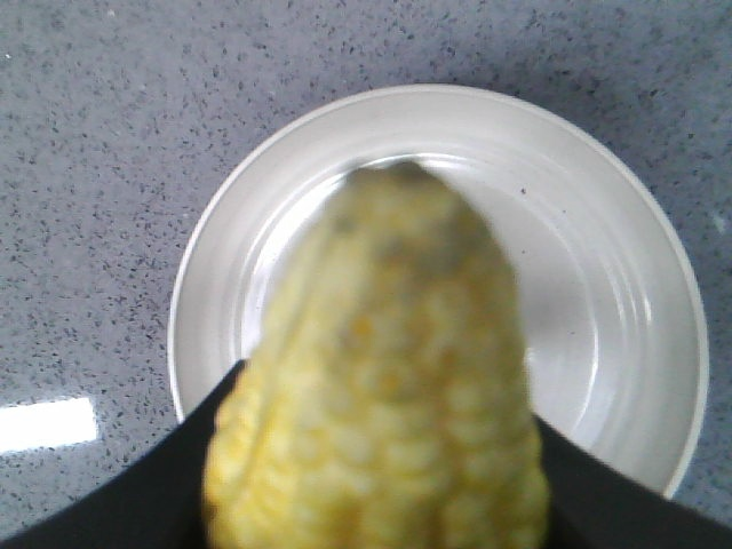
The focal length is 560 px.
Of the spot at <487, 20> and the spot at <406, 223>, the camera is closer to the spot at <406, 223>.
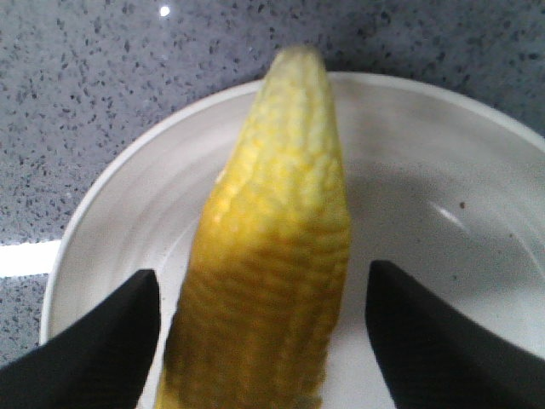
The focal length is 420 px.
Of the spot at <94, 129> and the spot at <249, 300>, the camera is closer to the spot at <249, 300>.
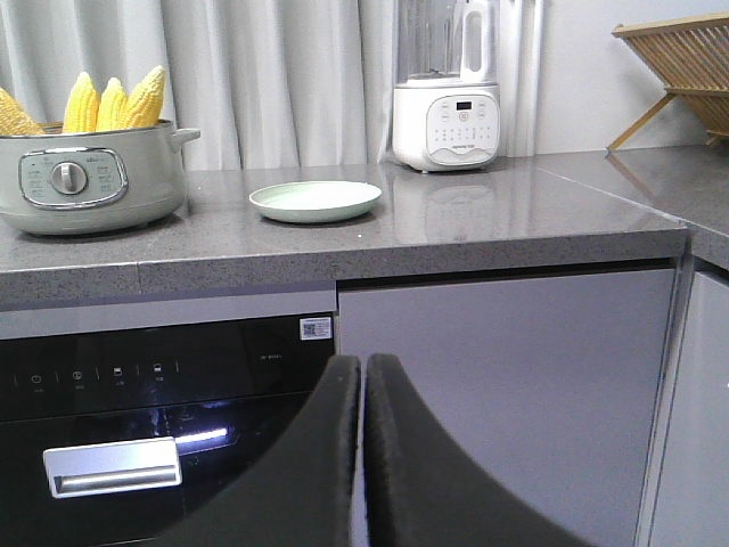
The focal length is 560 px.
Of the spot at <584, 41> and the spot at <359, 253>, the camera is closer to the spot at <359, 253>.
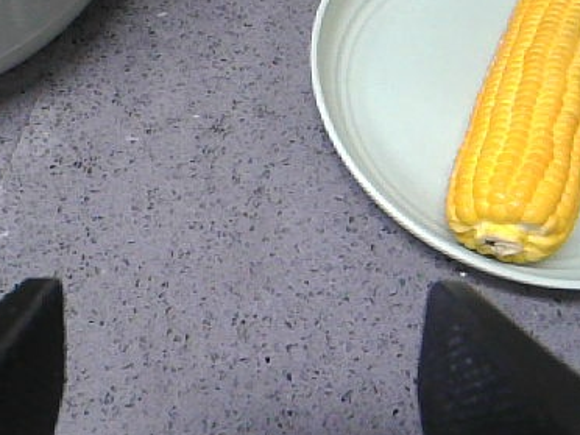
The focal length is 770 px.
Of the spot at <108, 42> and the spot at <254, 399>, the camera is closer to the spot at <254, 399>.
